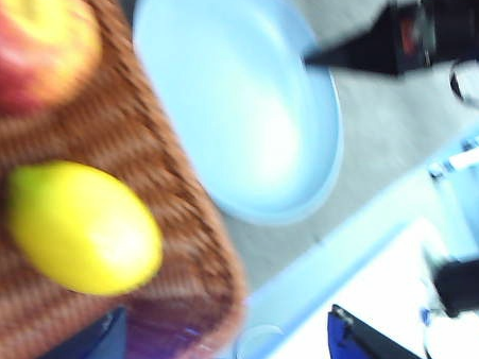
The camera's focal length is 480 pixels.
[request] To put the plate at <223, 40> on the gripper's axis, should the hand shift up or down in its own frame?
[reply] Up
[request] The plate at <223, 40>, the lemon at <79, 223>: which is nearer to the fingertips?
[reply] The lemon
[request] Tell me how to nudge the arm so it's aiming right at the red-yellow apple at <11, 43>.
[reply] 0.091 m left, 0.072 m up
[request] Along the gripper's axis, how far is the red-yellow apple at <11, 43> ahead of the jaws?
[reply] 0.103 m
